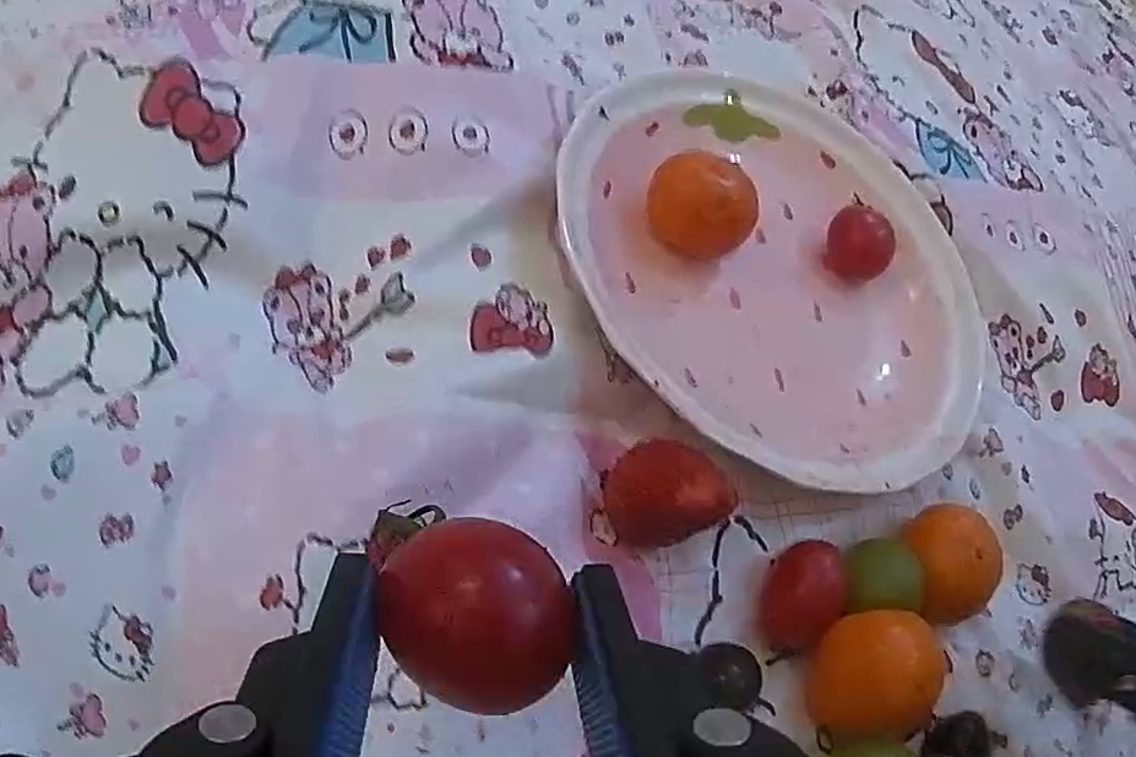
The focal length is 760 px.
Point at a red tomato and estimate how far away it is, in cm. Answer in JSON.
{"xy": [476, 609], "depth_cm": 11.0}
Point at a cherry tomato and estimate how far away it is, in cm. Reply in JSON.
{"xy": [803, 598], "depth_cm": 21.3}
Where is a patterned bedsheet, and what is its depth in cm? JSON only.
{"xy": [148, 260], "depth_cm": 23.2}
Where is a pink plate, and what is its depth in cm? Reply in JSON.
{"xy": [830, 382], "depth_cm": 27.8}
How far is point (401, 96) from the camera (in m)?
0.27
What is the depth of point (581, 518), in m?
0.23
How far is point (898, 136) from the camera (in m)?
0.32
